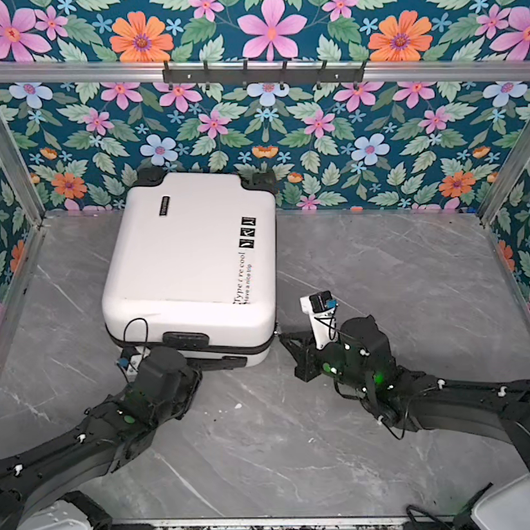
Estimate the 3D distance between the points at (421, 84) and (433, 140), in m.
0.156
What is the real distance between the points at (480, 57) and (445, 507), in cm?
84.1
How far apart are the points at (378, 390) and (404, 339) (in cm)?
32.0
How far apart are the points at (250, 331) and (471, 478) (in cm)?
46.8
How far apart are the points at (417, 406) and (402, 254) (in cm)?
57.7
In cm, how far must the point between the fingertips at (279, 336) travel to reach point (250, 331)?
8.4
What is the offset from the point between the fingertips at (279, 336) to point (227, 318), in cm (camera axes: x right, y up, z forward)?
-9.5, 4.4, -7.9
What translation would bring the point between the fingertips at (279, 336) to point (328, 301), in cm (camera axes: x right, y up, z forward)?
7.0, 7.5, -10.3
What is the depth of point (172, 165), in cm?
114.4
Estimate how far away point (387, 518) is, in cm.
78.2
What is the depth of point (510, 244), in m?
1.180
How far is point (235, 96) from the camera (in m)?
1.008
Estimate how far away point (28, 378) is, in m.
0.938
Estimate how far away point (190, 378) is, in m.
0.709
